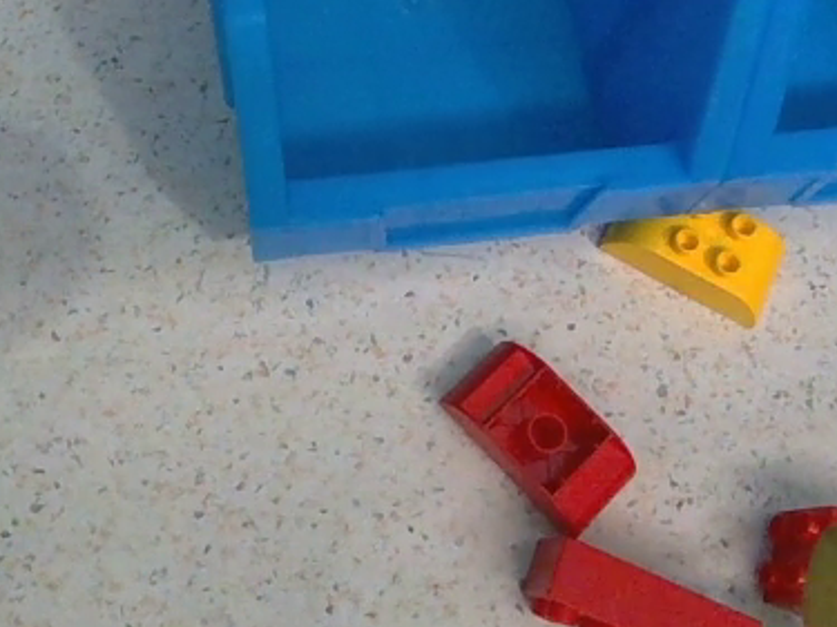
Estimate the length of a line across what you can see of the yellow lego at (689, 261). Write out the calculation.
Physical size: about 3.1 cm
Endpoints: (675, 288), (715, 213)
Size in pixels = sqrt((715 - 675)^2 + (288 - 213)^2) = 85 px
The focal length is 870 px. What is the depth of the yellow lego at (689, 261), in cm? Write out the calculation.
Depth = focal length * physical size / size in pixels = 870 * 3.1 / 85 = 31.7 cm
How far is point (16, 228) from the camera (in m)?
0.316
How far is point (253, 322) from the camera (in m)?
0.310
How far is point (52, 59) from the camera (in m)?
0.340
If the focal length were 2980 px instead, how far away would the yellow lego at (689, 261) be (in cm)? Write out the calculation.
Depth = focal length * physical size / size in pixels = 2980 * 3.1 / 85 = 108.7 cm
